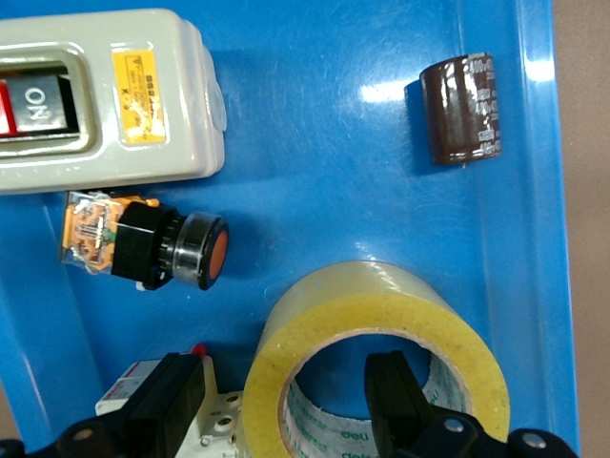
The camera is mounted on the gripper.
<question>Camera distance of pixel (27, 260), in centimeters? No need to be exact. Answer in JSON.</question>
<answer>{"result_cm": 17}</answer>
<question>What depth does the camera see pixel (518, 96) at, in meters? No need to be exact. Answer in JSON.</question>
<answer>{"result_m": 0.15}</answer>
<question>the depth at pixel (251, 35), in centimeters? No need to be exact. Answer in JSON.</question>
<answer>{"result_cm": 17}</answer>
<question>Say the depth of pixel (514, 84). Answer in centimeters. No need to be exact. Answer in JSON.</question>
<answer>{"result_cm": 15}</answer>
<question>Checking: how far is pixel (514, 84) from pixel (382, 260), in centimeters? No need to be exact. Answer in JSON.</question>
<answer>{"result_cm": 10}</answer>
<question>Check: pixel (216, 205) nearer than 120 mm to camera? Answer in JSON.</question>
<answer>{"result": false}</answer>
